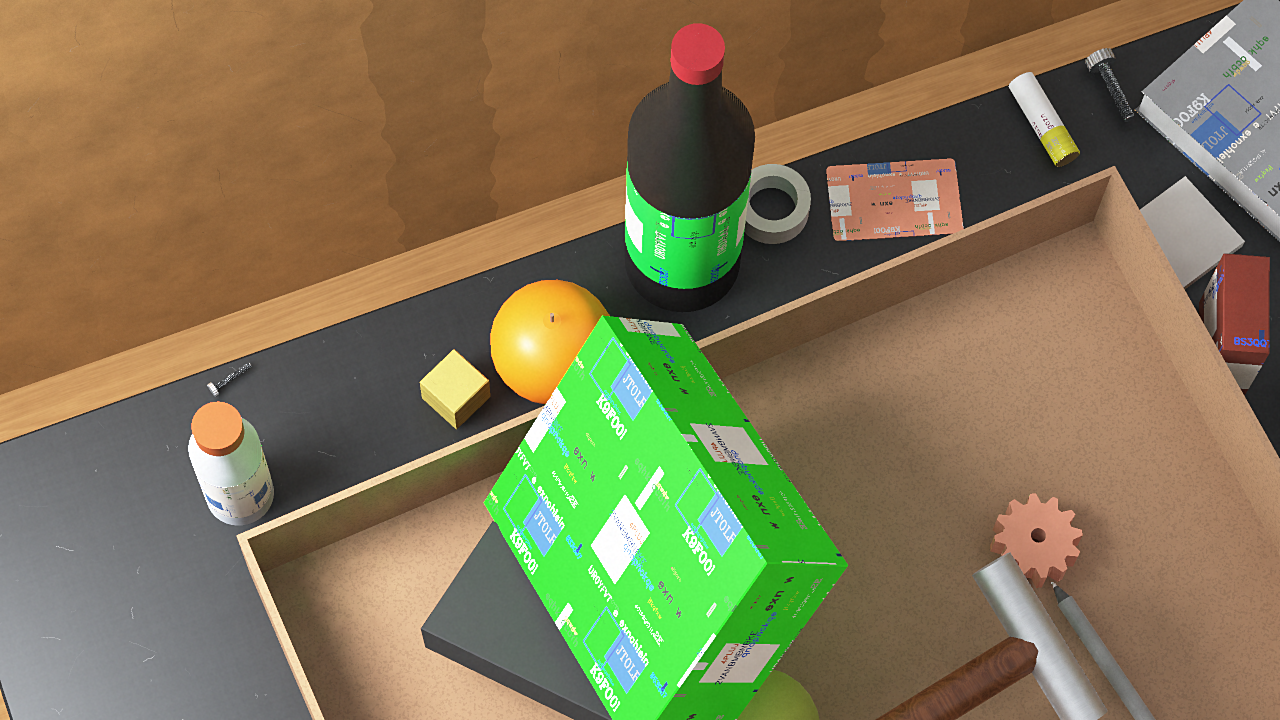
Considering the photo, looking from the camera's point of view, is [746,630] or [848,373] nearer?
[746,630]

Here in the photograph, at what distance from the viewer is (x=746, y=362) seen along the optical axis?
6.269ft

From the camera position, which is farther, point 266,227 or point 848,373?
point 266,227

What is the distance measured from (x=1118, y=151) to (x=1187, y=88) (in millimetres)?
61

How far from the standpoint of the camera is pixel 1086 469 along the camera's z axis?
1.90 meters

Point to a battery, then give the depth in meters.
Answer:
(1044, 119), 1.972 meters

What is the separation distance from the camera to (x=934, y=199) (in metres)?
1.97

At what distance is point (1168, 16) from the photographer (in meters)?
2.71

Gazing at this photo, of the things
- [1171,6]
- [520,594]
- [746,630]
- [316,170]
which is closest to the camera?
[746,630]

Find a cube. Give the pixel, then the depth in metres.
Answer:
(455, 389), 1.882 metres

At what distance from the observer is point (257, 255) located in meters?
2.50

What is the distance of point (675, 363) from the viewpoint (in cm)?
176.3

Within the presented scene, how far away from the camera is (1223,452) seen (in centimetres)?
190.3

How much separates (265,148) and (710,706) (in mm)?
785

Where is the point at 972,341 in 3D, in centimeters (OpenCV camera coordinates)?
(21.5, -1.2, 193.0)

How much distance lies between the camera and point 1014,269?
6.392 ft

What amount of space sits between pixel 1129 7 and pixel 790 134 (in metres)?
0.34

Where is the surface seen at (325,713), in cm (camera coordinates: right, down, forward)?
(-19.3, 21.7, 183.4)

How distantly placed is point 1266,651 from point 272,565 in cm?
62.2
